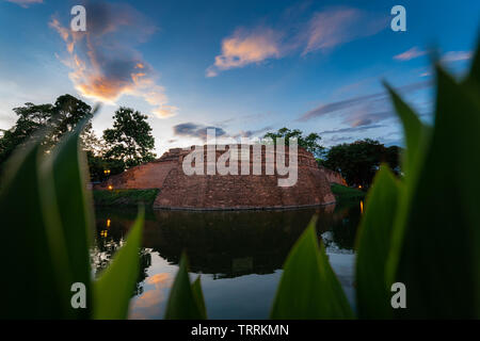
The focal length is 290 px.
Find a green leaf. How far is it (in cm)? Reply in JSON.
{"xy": [411, 175], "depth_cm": 26.5}
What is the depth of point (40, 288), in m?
0.260
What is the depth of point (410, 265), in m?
0.259
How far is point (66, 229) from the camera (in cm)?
26.5
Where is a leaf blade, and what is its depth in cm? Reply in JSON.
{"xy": [376, 247], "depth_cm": 27.6}
